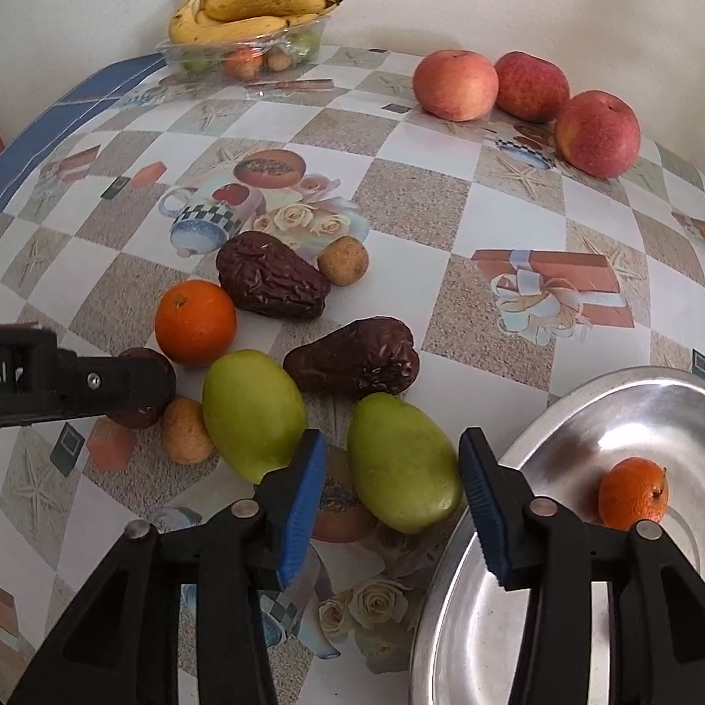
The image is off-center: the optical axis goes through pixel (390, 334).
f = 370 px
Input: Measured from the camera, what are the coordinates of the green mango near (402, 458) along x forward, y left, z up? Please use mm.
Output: (114, -4, -36)
